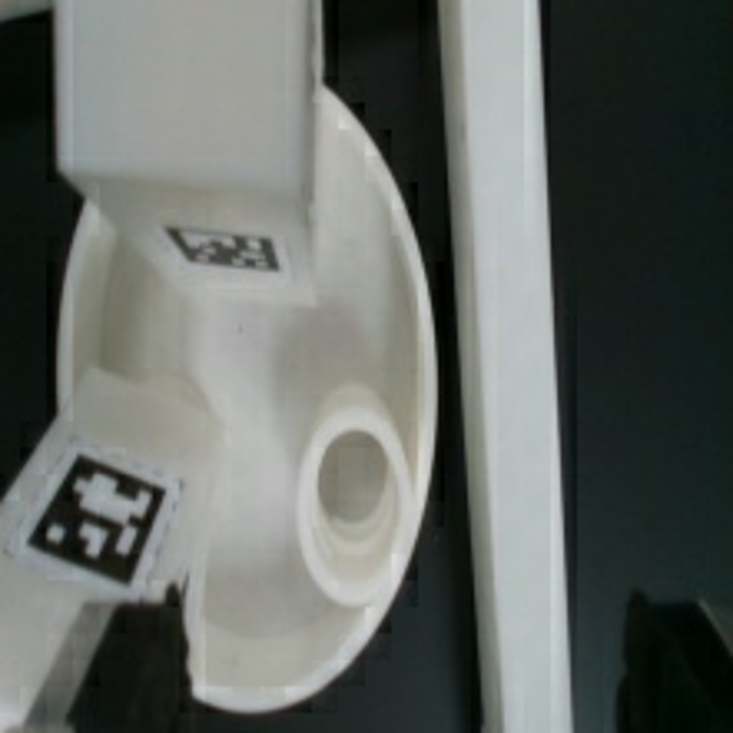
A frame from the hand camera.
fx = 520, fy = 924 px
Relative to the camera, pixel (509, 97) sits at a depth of 13.9 centimeters.
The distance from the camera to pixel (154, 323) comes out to 16.3 centimeters.
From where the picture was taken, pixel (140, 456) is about 13.5 centimeters away.
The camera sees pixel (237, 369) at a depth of 16.5 centimeters.
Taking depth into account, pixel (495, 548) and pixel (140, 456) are 9.7 centimeters apart.
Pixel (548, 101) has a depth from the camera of 16.8 centimeters.
